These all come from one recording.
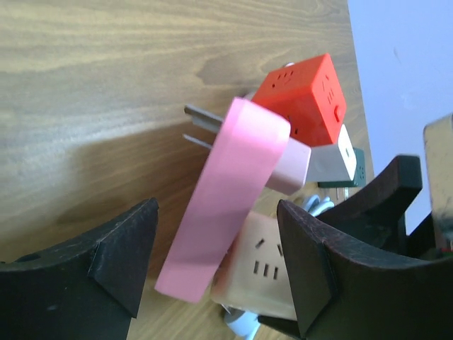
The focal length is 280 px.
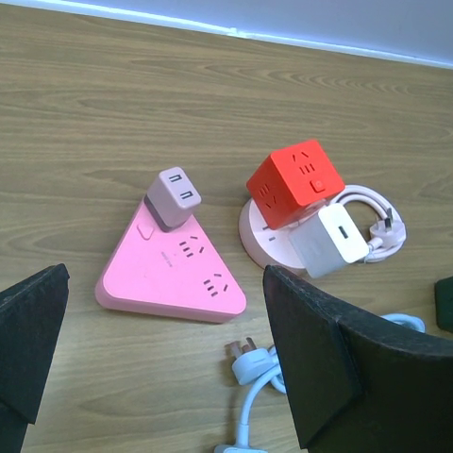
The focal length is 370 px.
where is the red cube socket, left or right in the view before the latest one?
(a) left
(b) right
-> b
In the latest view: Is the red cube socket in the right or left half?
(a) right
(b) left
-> a
